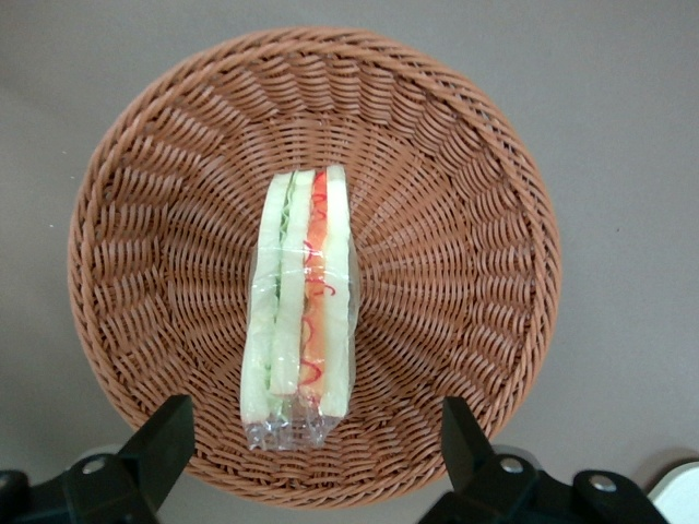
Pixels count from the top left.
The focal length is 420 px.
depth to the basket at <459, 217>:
0.287 m
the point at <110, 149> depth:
0.240 m
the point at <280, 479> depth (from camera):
0.283 m
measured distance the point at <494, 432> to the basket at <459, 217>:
0.140 m
